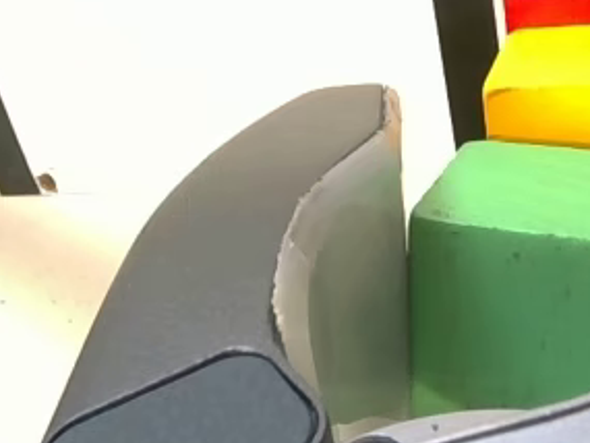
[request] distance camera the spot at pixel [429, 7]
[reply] The camera sees the spot at pixel [429, 7] at a depth of 23.4 centimeters.
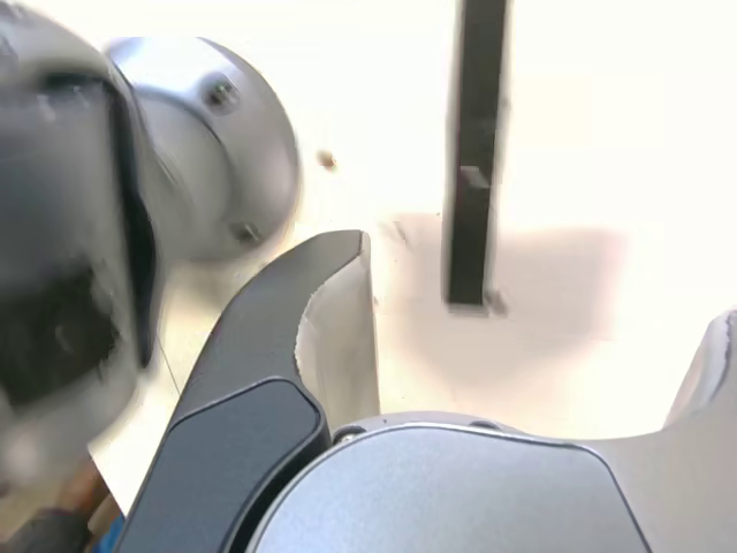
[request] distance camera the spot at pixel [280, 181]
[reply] The camera sees the spot at pixel [280, 181] at a depth of 19.3 centimeters.
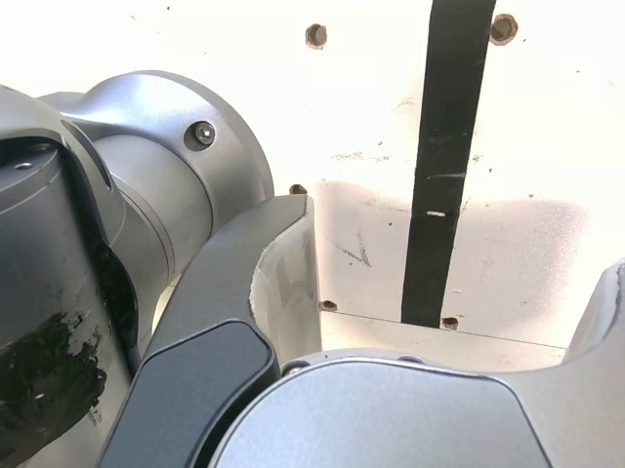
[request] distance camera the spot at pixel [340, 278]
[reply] The camera sees the spot at pixel [340, 278] at a depth of 20.1 centimeters.
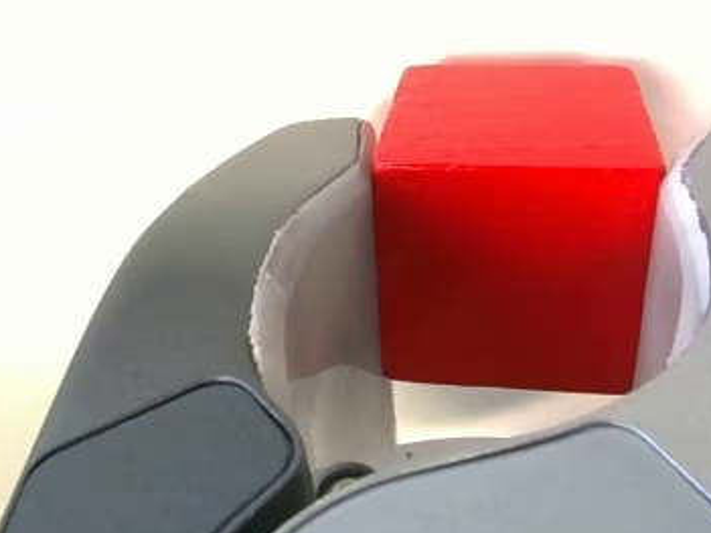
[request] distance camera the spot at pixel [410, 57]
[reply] The camera sees the spot at pixel [410, 57] at a depth of 15.0 centimeters.
